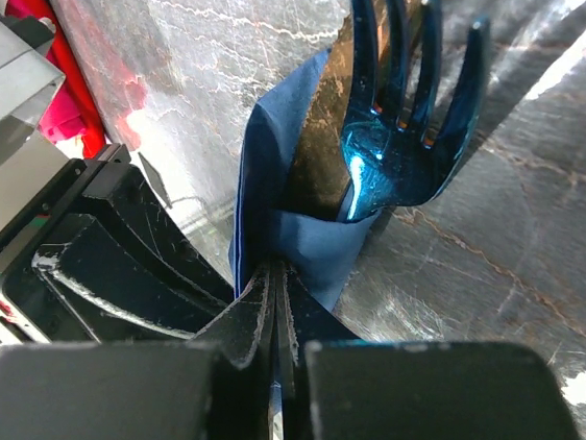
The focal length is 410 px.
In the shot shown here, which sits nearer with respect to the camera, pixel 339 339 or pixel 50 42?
pixel 339 339

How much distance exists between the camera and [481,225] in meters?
0.08

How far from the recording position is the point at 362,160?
83 mm

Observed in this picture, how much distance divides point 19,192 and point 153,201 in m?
0.04

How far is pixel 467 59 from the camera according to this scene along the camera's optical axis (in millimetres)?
61

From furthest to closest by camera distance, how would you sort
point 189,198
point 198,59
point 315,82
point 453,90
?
1. point 189,198
2. point 198,59
3. point 315,82
4. point 453,90

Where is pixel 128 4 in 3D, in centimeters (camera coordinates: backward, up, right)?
(-17.0, 9.2, -7.0)

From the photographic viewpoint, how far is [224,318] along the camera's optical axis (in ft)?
0.30

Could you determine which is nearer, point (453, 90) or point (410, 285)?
point (453, 90)

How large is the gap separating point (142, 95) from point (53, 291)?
0.13m

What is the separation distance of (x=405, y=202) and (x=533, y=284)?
27 millimetres

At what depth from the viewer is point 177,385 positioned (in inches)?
1.28

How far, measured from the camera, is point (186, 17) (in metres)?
0.13

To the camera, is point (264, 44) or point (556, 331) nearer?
point (556, 331)

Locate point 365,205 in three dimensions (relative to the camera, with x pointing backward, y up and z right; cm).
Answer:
(-8.9, 0.3, 1.6)

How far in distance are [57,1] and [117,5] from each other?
14.1cm

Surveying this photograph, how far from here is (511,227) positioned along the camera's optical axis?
73 millimetres

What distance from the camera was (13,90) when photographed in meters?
0.10

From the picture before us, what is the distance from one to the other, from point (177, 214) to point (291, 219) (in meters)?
0.22

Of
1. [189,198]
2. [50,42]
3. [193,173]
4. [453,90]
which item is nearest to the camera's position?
[453,90]

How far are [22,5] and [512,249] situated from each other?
1.213 ft

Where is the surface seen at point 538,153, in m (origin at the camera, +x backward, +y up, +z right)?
(-0.062, 0.010, 0.037)

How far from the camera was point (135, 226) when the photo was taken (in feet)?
0.48
